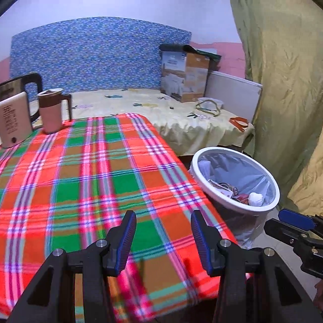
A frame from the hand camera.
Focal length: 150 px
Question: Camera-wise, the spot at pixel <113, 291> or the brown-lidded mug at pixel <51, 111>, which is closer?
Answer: The spot at pixel <113, 291>

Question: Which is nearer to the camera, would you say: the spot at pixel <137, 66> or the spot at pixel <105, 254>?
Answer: The spot at pixel <105, 254>

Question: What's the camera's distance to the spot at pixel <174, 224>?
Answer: 20.7 centimeters

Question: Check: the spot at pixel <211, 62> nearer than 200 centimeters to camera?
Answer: Yes

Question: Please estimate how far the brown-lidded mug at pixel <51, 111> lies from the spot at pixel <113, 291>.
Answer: 48.0 centimeters

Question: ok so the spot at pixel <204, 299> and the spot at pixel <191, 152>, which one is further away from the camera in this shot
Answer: The spot at pixel <191, 152>

